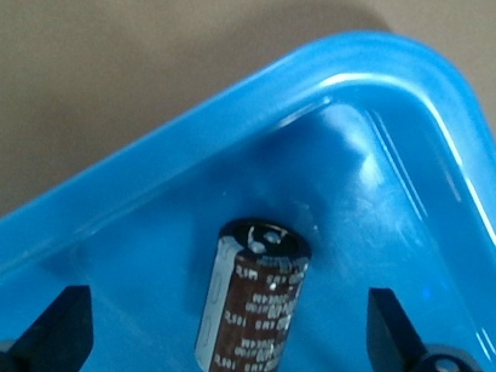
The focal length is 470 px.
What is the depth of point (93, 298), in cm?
16.7
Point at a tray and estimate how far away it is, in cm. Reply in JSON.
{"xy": [356, 143], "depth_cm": 15.7}
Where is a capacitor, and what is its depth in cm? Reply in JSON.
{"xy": [261, 261], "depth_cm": 13.7}
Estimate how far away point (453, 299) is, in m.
0.18
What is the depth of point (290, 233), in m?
0.16
